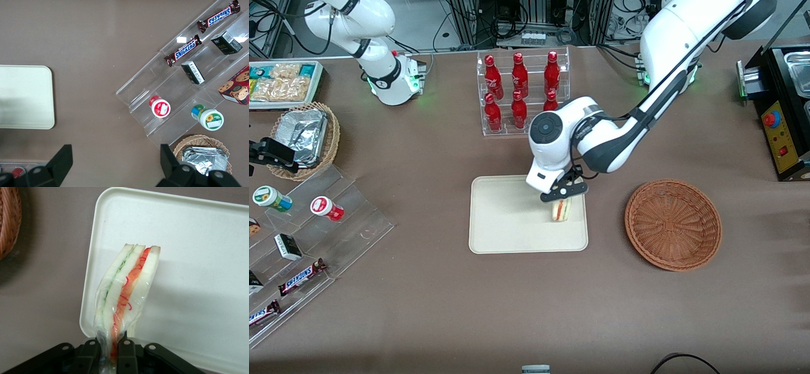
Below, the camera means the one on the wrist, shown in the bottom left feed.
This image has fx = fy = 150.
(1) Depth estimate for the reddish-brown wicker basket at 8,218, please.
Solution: 22.0 cm.
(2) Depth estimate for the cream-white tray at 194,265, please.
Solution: 24.5 cm.
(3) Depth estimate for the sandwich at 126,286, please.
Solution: 15.7 cm.
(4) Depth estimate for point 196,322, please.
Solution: 26.0 cm.
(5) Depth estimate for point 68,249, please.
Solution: 27.3 cm.
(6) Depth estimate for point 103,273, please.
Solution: 27.0 cm.
